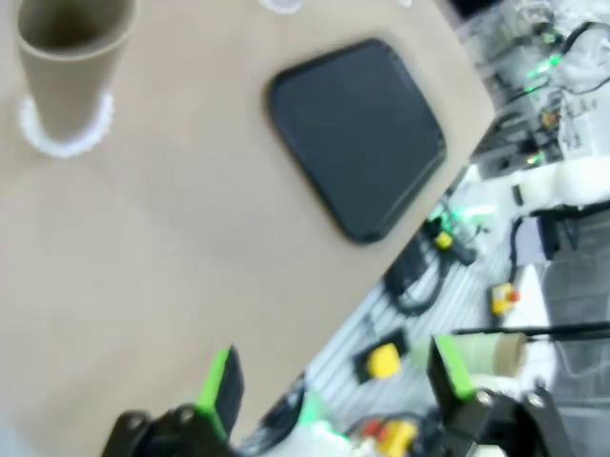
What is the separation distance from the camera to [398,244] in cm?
51.3

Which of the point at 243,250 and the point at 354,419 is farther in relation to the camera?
the point at 354,419

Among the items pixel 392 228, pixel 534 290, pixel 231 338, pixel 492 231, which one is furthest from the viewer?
pixel 534 290

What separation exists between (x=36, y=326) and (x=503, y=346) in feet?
2.272

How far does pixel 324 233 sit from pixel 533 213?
65.0 cm

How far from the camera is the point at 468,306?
2.885 feet

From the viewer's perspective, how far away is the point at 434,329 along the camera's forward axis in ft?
2.544

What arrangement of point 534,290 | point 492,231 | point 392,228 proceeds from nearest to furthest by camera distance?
point 392,228, point 492,231, point 534,290

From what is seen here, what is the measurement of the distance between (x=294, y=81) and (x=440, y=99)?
38.6 cm

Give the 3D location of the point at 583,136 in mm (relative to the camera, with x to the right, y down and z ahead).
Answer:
(1751, -614, 1616)

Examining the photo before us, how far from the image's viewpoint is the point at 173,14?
0.350 metres

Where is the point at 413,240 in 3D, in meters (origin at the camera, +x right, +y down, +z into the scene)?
(0.237, 0.014, 0.741)

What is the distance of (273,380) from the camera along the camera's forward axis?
36.3 centimetres

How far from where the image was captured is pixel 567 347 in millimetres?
2477

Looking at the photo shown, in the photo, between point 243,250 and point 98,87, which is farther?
point 243,250

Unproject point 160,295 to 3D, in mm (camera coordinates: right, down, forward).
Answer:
(-139, 59, 311)

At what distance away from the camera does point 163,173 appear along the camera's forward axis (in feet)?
1.078

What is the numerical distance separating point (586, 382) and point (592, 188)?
2812 millimetres

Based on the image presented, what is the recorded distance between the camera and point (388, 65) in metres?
0.567

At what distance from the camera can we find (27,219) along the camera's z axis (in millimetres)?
243

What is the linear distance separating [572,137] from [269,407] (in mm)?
2363

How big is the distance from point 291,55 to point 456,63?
1.760ft
